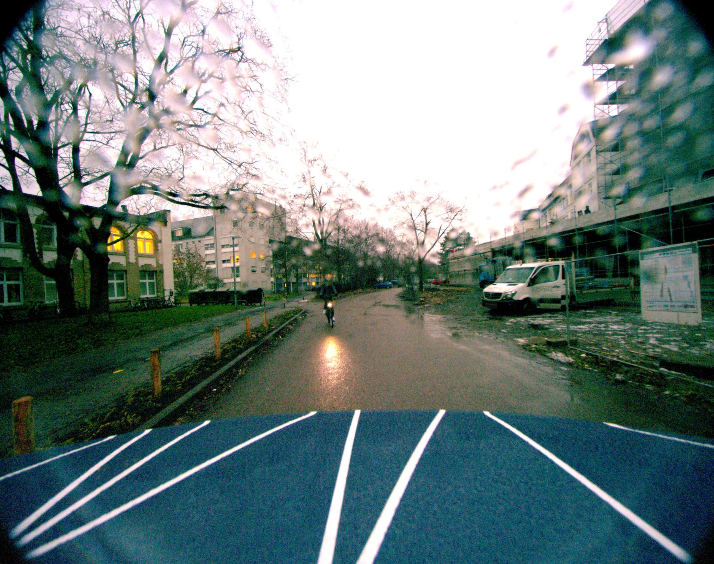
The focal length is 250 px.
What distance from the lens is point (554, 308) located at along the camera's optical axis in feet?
32.8

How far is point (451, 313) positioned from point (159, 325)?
43.5ft

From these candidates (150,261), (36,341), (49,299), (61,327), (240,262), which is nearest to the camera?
(36,341)

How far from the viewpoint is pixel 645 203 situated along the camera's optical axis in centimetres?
1539

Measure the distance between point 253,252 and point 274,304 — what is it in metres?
39.0

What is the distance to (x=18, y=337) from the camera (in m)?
8.59

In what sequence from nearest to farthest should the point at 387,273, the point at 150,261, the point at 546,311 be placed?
the point at 546,311 < the point at 150,261 < the point at 387,273

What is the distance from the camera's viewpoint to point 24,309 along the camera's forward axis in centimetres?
1513

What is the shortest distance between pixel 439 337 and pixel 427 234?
18.5 metres

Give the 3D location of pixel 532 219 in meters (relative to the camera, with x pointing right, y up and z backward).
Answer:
(48.25, 18.14, -69.41)

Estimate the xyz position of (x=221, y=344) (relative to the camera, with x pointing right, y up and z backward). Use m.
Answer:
(-3.63, -1.59, -6.63)

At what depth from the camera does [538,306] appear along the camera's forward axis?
1072 cm

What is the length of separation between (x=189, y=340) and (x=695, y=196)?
24304 mm

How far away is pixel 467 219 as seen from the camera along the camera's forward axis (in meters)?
20.6

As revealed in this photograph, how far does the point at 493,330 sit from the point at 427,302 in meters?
9.53

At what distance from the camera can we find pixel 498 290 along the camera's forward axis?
11.2m

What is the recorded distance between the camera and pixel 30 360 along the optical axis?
581cm

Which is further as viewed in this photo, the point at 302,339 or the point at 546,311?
the point at 546,311

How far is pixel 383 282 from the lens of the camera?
5373cm

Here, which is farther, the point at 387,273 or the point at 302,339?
the point at 387,273

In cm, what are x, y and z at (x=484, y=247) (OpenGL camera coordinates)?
(1633, 486, -3253)

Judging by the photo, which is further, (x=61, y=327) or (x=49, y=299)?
(x=49, y=299)

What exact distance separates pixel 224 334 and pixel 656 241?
29.5 metres
